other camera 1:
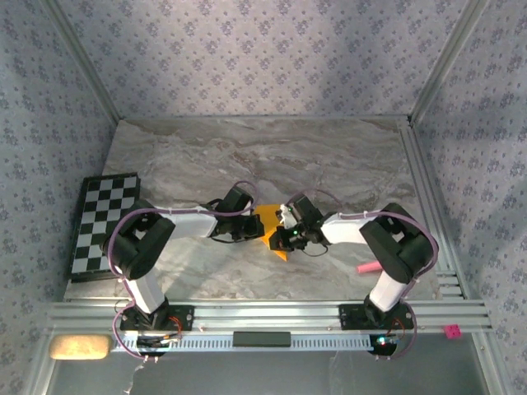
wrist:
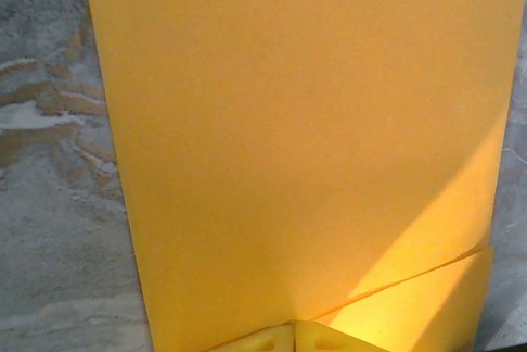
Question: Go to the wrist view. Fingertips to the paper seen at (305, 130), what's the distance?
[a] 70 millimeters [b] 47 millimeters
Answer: b

